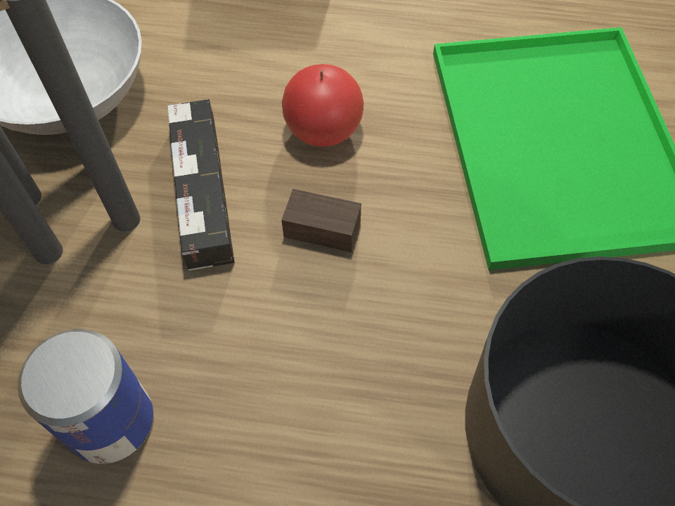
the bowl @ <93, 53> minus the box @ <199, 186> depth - 13 centimeters
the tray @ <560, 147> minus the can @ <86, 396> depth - 25 centimeters
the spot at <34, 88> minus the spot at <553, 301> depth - 19 centimeters
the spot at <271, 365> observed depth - 64 centimeters
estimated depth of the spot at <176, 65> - 83 centimeters
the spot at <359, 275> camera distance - 68 centimeters
